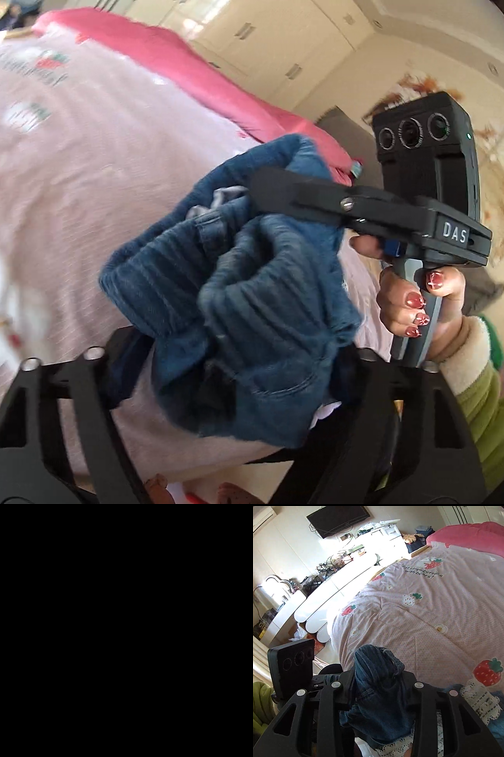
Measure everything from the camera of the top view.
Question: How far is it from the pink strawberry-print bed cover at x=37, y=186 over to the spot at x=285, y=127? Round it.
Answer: 48 inches

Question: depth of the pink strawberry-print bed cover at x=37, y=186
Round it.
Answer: 5 inches

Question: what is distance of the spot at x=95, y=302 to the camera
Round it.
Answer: 5 inches

